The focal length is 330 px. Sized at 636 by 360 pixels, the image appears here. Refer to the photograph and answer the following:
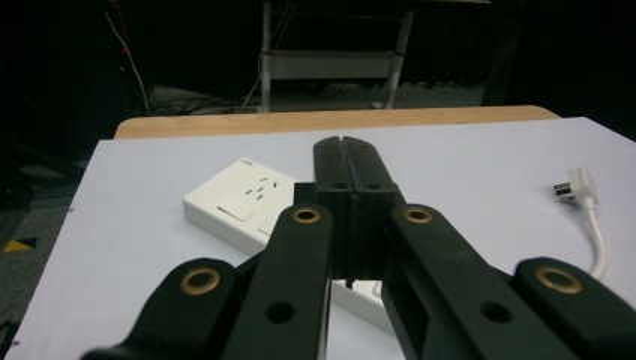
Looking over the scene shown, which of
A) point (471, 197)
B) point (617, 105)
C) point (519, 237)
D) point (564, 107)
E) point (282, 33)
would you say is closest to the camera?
point (519, 237)

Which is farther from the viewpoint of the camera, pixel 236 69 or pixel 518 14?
pixel 236 69

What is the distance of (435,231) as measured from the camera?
0.072 metres

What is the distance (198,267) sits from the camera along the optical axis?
2.49 inches

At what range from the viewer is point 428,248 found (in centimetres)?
6.7

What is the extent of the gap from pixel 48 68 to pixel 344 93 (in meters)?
1.648

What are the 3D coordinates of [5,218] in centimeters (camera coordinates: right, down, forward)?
(-106.8, 13.0, 110.5)

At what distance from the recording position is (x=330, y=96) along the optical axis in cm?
224.7

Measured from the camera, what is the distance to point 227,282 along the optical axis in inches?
2.35

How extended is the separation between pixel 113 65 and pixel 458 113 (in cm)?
120.2

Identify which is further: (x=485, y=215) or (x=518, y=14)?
(x=518, y=14)

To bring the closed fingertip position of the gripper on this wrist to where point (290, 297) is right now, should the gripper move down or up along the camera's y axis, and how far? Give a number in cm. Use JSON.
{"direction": "down", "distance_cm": 1.8}

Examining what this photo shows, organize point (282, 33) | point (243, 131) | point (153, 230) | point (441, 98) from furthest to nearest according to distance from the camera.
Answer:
point (441, 98)
point (282, 33)
point (243, 131)
point (153, 230)

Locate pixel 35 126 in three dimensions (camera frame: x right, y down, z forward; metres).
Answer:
(-0.971, -0.184, 1.109)

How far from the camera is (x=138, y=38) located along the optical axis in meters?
1.734

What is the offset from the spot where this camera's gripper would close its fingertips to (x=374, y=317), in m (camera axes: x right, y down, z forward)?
(0.031, 0.097, 0.124)

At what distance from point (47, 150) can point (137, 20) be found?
898mm

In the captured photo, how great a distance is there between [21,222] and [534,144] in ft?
4.953

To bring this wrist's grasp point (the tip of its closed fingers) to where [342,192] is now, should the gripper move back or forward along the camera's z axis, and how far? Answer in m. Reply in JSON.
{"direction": "back", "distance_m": 0.025}

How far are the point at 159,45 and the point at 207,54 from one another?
0.831 ft

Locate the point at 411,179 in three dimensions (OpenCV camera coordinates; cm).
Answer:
(11.6, -0.1, 40.3)

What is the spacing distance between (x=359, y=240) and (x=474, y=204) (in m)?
0.335

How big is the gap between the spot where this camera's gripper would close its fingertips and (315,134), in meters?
0.367

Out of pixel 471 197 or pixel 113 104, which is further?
pixel 113 104

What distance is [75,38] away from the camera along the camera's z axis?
1.085 meters

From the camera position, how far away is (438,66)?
237.0 cm

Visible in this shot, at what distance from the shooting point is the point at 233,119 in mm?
509
